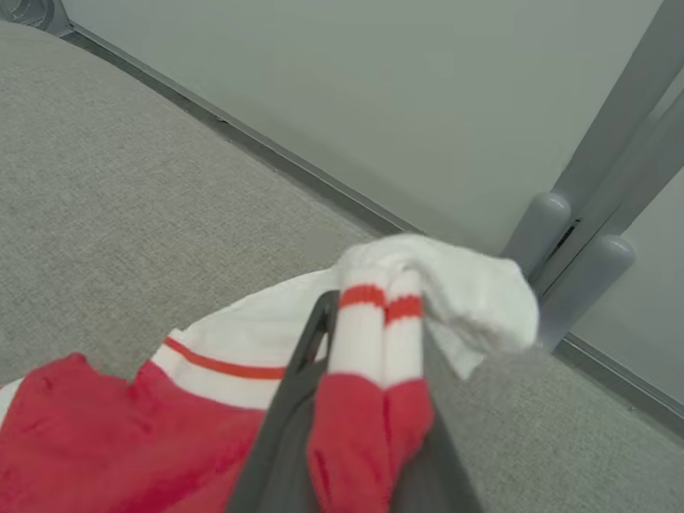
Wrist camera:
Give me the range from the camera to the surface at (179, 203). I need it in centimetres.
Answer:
27.2cm
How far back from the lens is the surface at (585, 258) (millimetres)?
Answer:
462mm
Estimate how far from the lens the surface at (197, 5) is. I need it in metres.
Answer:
0.593m
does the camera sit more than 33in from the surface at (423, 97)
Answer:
No
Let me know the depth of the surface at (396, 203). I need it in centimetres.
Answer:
59.9cm
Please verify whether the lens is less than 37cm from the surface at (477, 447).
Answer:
Yes
